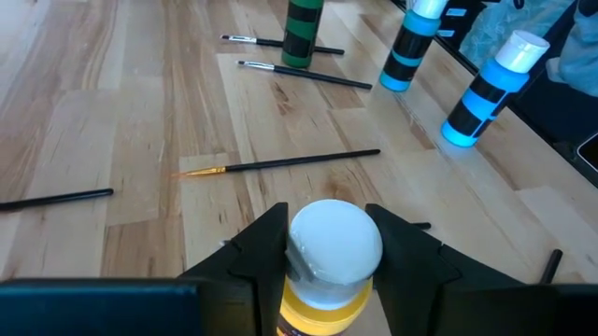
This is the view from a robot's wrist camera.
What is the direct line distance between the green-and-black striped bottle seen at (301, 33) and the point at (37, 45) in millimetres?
246mm.

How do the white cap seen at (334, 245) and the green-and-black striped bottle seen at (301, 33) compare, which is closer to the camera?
The white cap.

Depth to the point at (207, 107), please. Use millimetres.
261mm.

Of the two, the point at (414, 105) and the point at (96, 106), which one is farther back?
The point at (414, 105).

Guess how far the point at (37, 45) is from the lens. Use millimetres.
278mm.

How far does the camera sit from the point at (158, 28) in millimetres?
334mm.

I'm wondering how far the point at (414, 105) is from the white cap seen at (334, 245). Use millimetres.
274mm.

